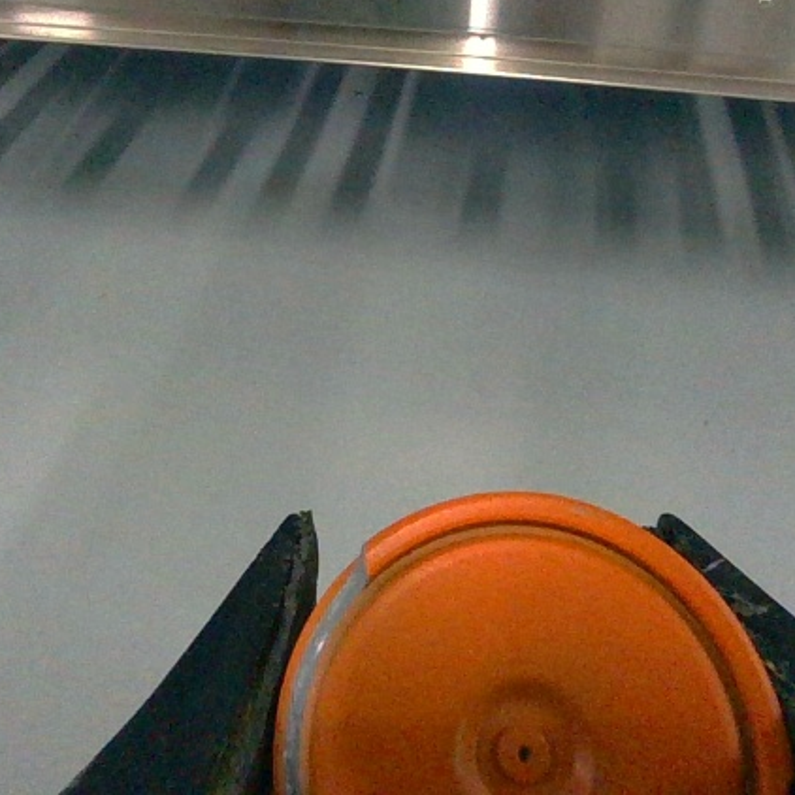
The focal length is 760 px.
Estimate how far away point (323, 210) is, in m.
0.99
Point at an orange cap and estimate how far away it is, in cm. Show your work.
Pixel: (515, 643)
Opposite edges: (298, 644), (750, 644)
Span in the image = 750 − 298 = 452 px
Actual span ≈ 4.1 cm
Distance = focal length × actual span / span in the image = 760 × 4.1 / 452 = 6.9 cm
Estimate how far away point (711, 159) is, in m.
1.07
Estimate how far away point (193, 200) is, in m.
1.00
